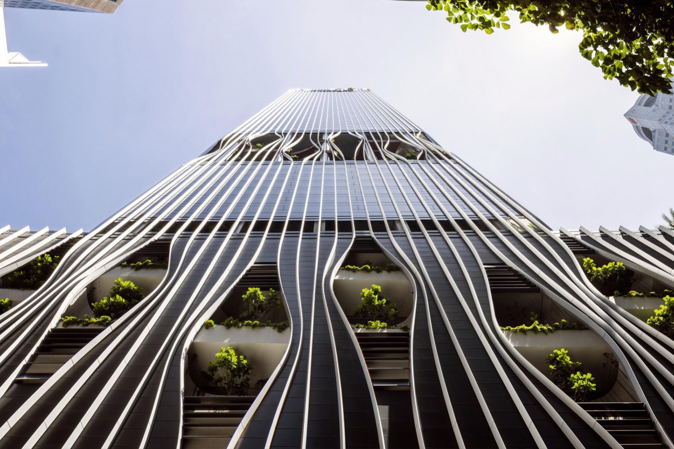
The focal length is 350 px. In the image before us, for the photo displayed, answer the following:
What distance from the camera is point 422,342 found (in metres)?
14.7

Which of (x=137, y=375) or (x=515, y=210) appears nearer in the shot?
(x=137, y=375)

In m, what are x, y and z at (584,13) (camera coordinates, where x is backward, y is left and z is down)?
(-7.04, -4.94, -4.21)

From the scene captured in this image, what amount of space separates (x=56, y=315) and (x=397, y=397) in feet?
49.1

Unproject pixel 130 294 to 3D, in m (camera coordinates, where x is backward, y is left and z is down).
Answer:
(-17.61, 10.29, 3.48)

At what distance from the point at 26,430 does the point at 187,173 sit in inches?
1203

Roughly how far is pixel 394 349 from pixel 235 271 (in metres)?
9.99

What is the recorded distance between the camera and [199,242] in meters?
23.3

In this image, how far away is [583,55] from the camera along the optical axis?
7.74 meters

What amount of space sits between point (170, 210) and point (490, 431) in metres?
25.7

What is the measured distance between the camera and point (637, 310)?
644 inches

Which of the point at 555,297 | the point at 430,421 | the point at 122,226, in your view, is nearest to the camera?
the point at 430,421

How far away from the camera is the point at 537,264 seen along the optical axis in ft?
66.3

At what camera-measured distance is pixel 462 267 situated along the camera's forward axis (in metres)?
19.5

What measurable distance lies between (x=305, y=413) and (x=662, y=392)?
12051mm

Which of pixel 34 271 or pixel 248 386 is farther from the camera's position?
pixel 34 271

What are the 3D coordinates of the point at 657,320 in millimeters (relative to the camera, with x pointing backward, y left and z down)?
(-14875, -13490, 4054)

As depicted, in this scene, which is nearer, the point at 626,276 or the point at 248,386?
the point at 248,386

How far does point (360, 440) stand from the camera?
1088 centimetres

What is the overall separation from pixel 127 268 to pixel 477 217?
23.7m

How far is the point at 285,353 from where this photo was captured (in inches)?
549

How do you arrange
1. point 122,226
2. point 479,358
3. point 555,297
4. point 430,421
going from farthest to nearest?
point 122,226
point 555,297
point 479,358
point 430,421

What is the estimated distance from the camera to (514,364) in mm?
13133
